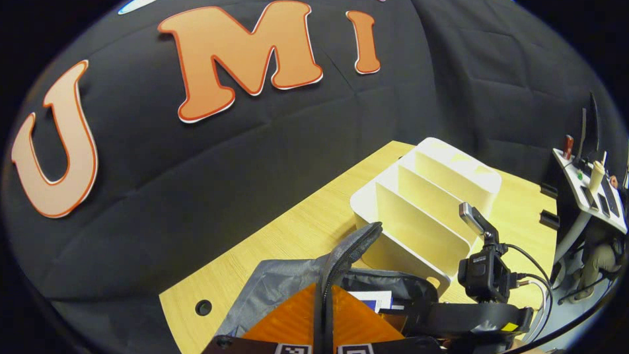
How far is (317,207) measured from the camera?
659 millimetres

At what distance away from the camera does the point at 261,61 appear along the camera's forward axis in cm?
38.8

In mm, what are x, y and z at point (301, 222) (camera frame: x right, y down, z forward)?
(-39, 152, 614)

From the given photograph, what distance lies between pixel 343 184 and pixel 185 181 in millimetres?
516

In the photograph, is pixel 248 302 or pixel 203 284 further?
pixel 203 284

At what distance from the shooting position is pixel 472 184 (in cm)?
38.8

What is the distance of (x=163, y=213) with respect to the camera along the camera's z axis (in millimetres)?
376

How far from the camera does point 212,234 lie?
49.7 centimetres

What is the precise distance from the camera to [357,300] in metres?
0.10

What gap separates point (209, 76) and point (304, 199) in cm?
50.4

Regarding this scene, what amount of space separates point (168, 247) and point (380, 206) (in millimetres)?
528

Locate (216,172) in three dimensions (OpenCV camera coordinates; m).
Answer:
(-0.219, -0.017, 0.437)

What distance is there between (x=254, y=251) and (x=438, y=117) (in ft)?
4.13

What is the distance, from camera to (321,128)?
60.8 cm

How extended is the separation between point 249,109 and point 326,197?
1.331ft

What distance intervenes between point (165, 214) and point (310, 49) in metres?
0.56

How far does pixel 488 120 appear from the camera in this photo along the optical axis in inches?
35.20

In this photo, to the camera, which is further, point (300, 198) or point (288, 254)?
point (300, 198)

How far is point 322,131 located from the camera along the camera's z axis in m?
0.61

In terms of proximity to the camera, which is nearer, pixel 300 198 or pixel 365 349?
pixel 365 349

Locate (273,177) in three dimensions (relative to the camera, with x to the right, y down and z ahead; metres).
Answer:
(-0.112, 0.000, 0.565)

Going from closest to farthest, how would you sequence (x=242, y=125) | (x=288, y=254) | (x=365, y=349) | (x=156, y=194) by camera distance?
(x=365, y=349)
(x=156, y=194)
(x=242, y=125)
(x=288, y=254)

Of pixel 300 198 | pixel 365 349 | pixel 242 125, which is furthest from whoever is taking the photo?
pixel 300 198
